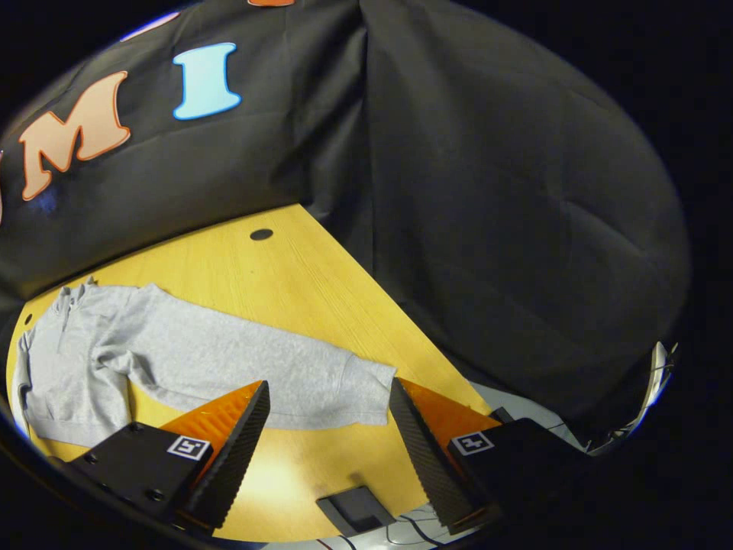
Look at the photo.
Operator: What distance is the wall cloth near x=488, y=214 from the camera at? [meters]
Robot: 0.541 meters
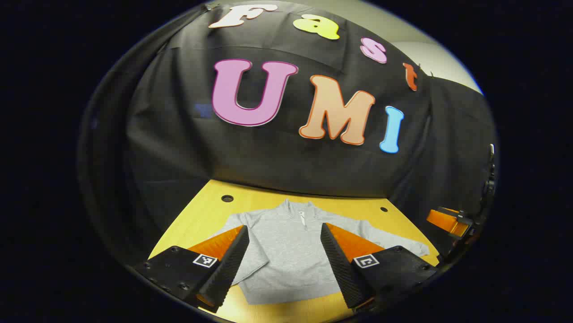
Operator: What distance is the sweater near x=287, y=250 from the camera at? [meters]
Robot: 0.347 meters
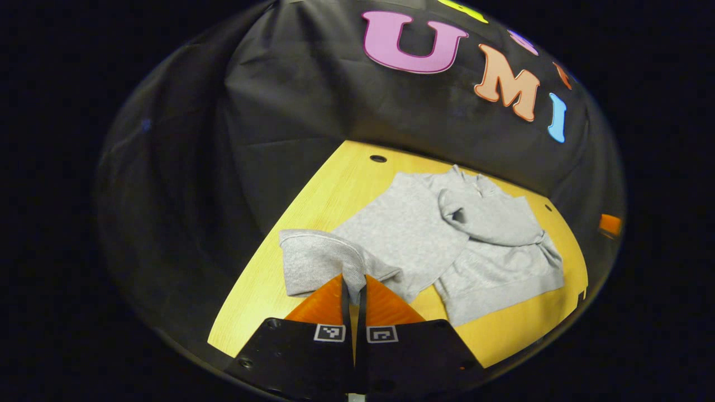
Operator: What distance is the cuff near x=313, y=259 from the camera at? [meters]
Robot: 0.155 meters
